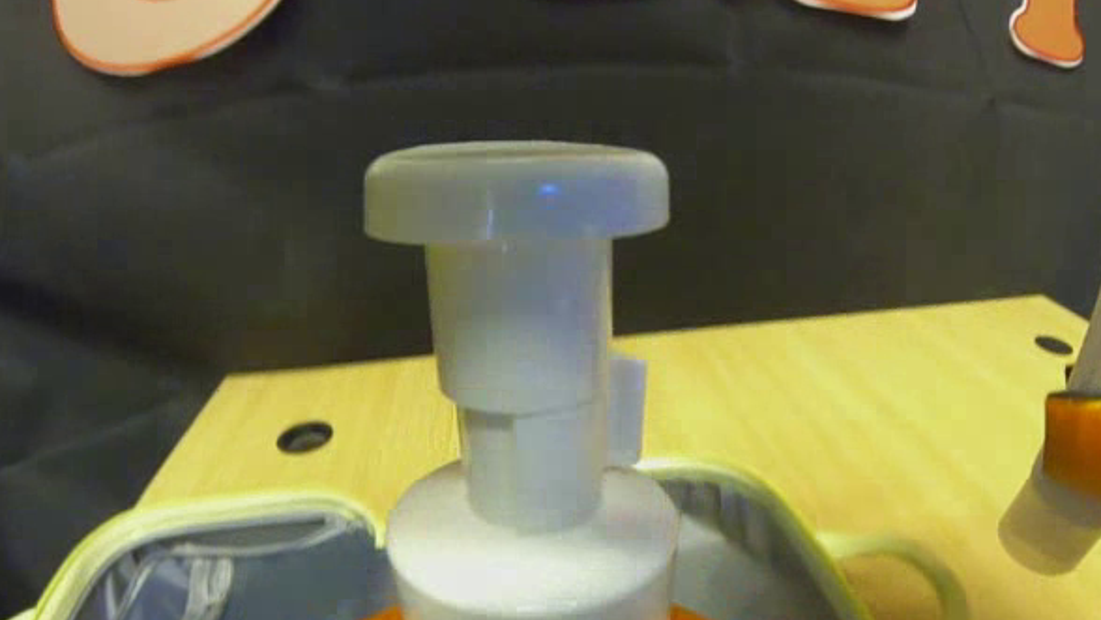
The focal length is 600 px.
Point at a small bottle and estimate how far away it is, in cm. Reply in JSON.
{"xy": [534, 529], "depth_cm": 8.7}
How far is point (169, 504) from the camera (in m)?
0.33
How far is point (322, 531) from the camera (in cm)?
35.1
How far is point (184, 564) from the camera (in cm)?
31.7
